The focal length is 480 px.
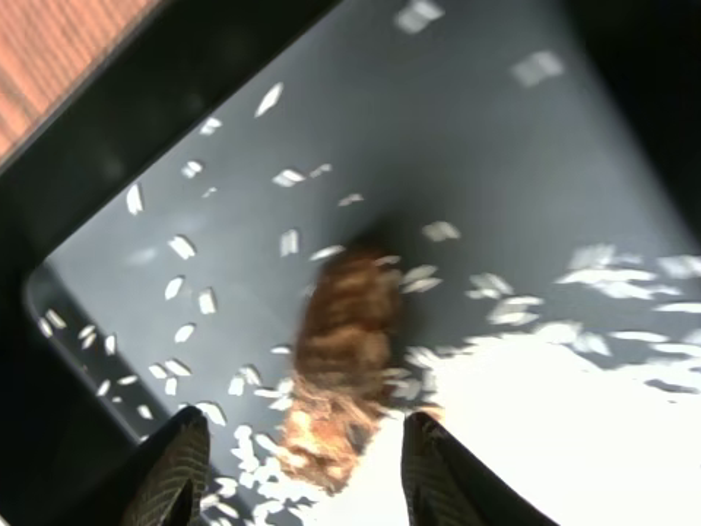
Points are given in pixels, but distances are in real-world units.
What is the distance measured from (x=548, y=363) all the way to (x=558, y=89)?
2.57 inches

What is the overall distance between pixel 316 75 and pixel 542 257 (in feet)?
0.226

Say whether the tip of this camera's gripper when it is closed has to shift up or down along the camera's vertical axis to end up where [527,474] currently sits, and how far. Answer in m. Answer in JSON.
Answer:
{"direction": "down", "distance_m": 0.024}

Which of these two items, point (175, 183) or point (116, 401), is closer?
point (175, 183)

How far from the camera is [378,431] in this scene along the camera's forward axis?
13.8cm

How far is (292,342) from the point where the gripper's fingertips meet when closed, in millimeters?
41

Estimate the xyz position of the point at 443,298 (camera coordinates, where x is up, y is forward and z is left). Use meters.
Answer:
(-0.009, 0.124, -0.023)

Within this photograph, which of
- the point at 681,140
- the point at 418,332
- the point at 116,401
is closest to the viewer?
the point at 681,140

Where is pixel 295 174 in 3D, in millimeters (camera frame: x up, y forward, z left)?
(22, 119, 14)

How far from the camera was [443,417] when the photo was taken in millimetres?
133

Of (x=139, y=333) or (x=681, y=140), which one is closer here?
(x=681, y=140)

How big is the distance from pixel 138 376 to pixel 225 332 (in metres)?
0.036

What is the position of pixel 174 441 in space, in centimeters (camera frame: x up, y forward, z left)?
(-2.9, 7.3, 2.8)

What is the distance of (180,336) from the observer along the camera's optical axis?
13.8cm

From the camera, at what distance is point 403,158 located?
0.376ft

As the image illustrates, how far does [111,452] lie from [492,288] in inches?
5.24

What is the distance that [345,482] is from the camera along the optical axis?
0.443ft

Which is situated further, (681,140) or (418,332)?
(418,332)

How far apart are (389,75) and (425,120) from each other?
13 millimetres

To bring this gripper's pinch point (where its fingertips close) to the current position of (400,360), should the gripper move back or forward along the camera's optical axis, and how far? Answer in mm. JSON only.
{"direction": "forward", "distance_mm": 36}

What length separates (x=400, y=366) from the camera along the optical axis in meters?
0.131

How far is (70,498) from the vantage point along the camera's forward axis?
0.445 ft

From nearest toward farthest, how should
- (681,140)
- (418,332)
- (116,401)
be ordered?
1. (681,140)
2. (418,332)
3. (116,401)

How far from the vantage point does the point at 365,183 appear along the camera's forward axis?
0.385 feet

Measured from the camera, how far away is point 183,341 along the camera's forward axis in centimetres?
13.9

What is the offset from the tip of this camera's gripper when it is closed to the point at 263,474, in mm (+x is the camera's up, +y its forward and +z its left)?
(-34, 55, 18)

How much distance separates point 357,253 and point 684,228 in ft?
0.240
